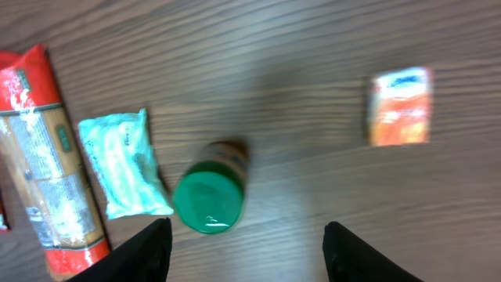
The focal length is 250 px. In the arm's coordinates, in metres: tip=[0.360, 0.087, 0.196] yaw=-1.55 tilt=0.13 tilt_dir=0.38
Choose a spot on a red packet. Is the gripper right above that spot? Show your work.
Red packet: pixel (402, 87)
Where the gripper would land: (257, 116)
Error right in the picture ≈ 0.139 m
Error up in the picture ≈ 0.038 m
Picture right, in the arm's axes = (cos(yaw), sin(yaw)) = (cos(-1.55), sin(-1.55)) = (0.021, -1.000)
Picture up, in the arm's axes = (-sin(yaw), cos(yaw)) = (1.000, 0.021)
Move = error right × picture right + error up × picture up = 0.139 × (0.021, -1.000) + 0.038 × (1.000, 0.021) = (0.041, -0.138) m
Target = tip + move = (0.360, 0.087) + (0.041, -0.138) = (0.401, -0.051) m
Length of the move = √(0.041² + (-0.138)²) = 0.144 m
Lined up (within 0.02 m)? 0.144 ≥ 0.02, so no
